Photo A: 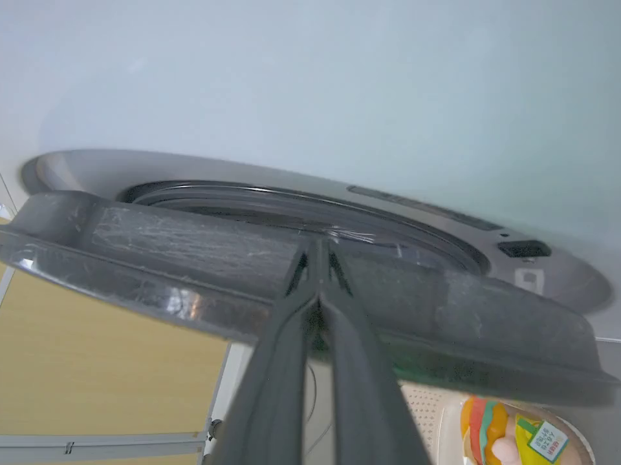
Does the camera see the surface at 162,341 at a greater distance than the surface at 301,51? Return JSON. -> {"result": true}
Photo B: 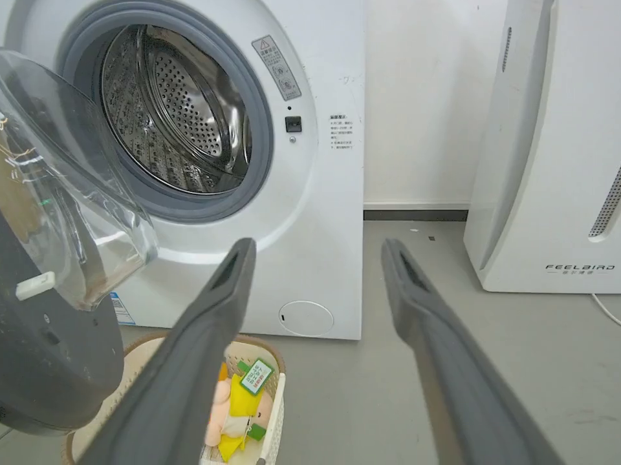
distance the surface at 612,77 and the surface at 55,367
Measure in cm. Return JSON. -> {"result_cm": 75.4}
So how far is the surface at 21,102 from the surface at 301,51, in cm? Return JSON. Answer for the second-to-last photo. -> {"result_cm": 10.9}
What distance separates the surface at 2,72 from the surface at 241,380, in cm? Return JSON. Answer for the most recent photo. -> {"result_cm": 48.8}
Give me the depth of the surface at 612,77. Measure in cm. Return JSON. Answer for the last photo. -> {"result_cm": 46.1}
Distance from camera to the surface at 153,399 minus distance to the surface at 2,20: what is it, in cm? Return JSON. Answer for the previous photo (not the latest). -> {"result_cm": 99.9}
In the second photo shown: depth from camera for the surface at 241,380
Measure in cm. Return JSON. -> {"result_cm": 52.8}
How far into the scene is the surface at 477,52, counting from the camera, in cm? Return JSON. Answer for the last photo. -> {"result_cm": 75.8}
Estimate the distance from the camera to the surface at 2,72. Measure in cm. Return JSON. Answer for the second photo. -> {"result_cm": 25.0}
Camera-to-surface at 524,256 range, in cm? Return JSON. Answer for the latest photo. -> {"result_cm": 68.3}
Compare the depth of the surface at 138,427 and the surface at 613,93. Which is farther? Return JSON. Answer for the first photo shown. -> {"result": "surface at 138,427"}
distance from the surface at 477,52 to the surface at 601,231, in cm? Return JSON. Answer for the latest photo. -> {"result_cm": 49.1}
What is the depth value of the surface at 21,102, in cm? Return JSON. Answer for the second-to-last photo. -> {"result_cm": 11.0}
